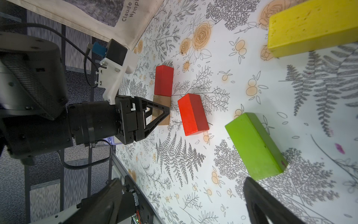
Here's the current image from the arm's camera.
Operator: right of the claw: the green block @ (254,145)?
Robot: Yes.
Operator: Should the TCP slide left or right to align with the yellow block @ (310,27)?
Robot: Right.
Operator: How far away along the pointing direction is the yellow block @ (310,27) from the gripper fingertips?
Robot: 58 mm.
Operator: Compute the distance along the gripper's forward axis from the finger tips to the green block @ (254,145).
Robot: 40 mm.
